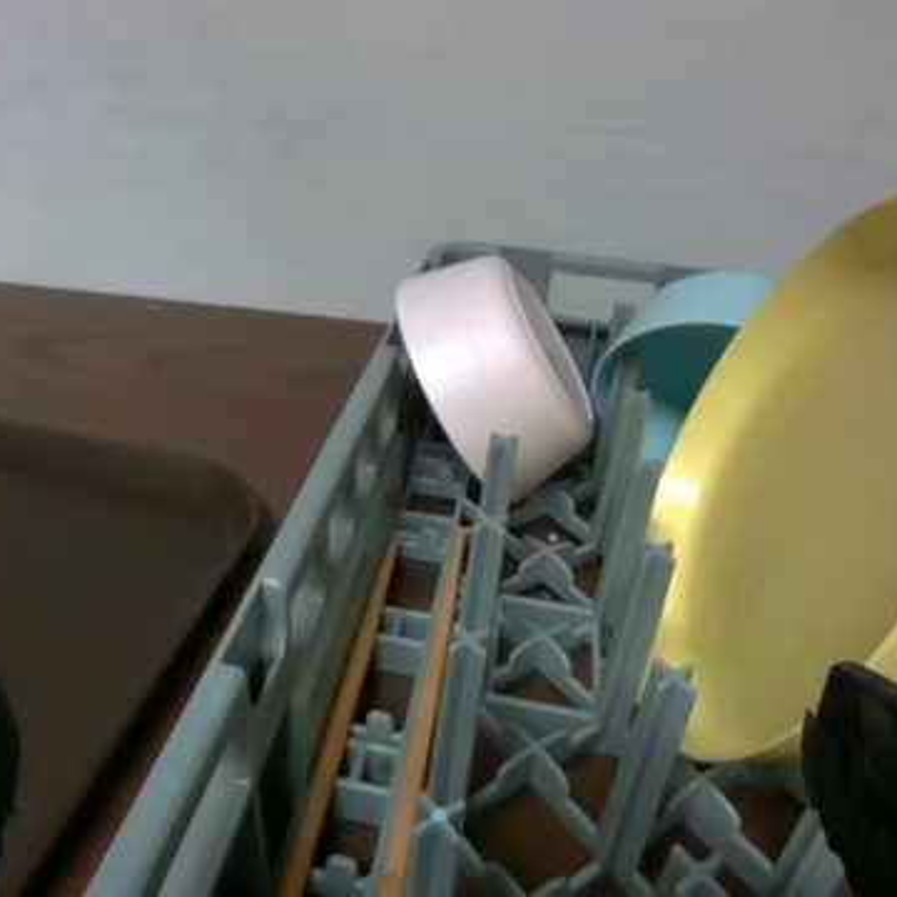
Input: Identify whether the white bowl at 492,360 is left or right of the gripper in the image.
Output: Right!
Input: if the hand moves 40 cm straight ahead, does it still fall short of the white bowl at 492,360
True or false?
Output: False
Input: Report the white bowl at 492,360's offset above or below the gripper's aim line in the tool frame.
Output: 3.9 cm down
